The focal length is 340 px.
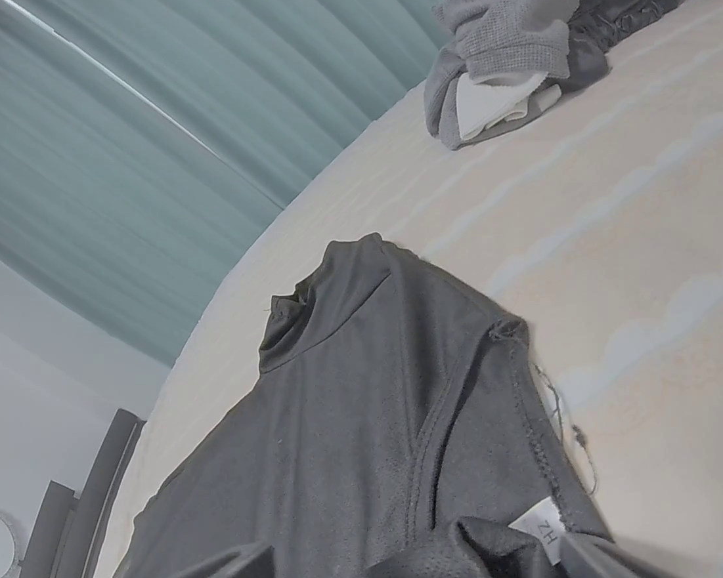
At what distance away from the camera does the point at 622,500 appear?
66 millimetres

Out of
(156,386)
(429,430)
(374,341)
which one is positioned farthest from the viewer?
(156,386)

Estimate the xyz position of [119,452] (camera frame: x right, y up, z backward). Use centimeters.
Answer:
(-160.0, -93.7, -178.8)

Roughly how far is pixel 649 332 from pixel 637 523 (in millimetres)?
65

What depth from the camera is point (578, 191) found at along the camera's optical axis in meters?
0.168

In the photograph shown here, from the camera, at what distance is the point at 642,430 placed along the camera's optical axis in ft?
0.245

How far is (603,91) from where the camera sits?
219 mm

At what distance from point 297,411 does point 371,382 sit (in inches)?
3.06

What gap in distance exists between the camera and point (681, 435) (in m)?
0.064

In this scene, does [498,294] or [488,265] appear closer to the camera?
[498,294]

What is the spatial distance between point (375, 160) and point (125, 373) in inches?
96.18

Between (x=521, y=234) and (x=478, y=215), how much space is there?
0.051 m

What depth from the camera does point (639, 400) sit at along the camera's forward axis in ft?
0.266

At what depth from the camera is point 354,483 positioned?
14.3 cm

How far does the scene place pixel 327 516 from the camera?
13.9 cm

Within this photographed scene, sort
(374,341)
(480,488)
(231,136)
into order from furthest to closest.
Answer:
(231,136), (374,341), (480,488)

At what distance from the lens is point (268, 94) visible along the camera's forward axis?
1.365m

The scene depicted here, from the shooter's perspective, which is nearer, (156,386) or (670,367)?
(670,367)

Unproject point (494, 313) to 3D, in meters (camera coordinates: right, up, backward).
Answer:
(0.059, -0.009, -0.146)

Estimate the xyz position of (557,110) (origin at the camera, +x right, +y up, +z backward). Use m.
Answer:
(0.156, 0.159, -0.252)

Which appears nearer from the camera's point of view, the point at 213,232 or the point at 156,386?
the point at 213,232

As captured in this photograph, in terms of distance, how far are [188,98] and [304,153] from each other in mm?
564

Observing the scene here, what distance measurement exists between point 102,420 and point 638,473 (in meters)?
2.692
